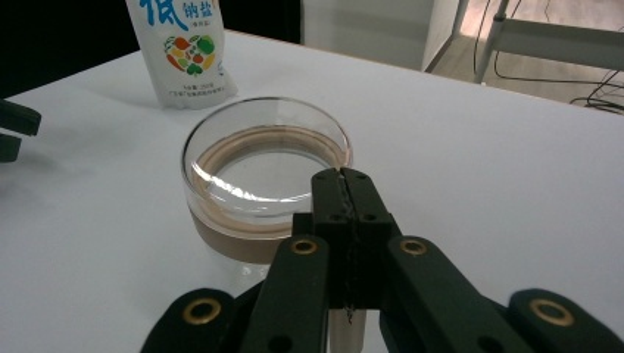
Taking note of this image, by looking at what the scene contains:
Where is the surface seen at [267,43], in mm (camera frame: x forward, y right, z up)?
(543, -74, 229)

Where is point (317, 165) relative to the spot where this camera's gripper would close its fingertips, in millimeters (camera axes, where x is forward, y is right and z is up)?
(58, -6, 15)

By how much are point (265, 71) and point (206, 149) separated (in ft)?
1.08

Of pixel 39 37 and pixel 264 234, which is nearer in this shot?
pixel 264 234

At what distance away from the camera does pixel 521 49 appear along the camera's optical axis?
148.9 cm

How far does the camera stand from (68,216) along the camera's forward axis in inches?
10.35

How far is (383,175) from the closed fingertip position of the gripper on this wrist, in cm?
18.9

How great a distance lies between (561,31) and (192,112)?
1692 millimetres

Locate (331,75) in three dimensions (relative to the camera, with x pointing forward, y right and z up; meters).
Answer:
(0.446, 0.030, 0.142)

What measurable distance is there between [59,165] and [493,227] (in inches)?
15.62

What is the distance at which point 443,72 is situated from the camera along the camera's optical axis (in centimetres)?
192.0

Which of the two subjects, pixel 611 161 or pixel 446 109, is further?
pixel 446 109

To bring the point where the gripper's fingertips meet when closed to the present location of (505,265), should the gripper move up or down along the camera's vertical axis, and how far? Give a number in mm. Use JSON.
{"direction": "down", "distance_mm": 53}

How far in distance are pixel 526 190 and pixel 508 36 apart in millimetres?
1564

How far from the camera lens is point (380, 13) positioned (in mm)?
1583

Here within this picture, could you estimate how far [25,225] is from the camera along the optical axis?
257 millimetres

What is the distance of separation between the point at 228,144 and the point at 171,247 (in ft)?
0.38

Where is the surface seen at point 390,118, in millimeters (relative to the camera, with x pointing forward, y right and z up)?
(362, 91, 67)

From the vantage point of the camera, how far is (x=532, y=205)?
0.26 metres

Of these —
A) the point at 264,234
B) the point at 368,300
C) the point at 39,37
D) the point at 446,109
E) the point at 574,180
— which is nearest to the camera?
the point at 368,300

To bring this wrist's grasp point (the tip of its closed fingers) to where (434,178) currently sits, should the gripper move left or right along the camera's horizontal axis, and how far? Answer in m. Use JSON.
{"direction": "right", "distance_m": 0.103}

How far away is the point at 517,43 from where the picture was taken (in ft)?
4.86

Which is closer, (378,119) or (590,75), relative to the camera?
(378,119)

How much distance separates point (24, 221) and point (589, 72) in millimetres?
2607

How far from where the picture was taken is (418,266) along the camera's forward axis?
0.07 m

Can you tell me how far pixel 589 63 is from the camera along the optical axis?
4.648ft

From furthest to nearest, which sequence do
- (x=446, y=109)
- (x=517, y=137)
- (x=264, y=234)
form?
(x=446, y=109), (x=517, y=137), (x=264, y=234)
